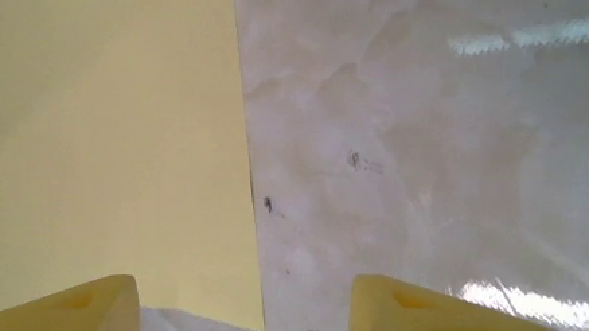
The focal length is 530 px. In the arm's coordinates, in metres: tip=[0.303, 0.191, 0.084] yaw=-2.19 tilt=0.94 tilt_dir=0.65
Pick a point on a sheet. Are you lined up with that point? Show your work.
Sheet: at (54, 81)
Spot straight below the gripper: (469, 198)
Error right in the picture ≈ -0.159 m
Error up in the picture ≈ 0.016 m
Picture right, in the arm's axes = (cos(yaw), sin(yaw)) = (cos(-2.19), sin(-2.19)) = (-0.580, -0.814)
Picture up, in the arm's axes = (-sin(yaw), cos(yaw)) = (0.814, -0.580)
Move = error right * picture right + error up * picture up = -0.159 * (-0.580, -0.814) + 0.016 * (0.814, -0.580) = (0.105, 0.120) m
New position = tip + move = (0.303, 0.191) + (0.105, 0.120) = (0.408, 0.311) m
Distance to move = sqrt(0.105^2 + 0.120^2) = 0.159 m
Lined up (within 0.02 m)? 0.159 >= 0.02, so no
